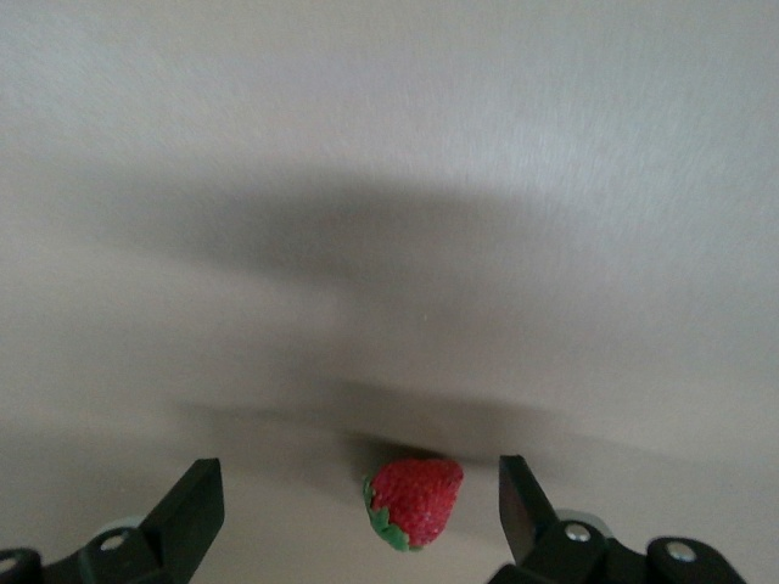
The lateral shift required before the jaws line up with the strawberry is 1.7 cm right.
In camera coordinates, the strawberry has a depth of 16.6 cm.
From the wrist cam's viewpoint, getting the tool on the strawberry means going down.
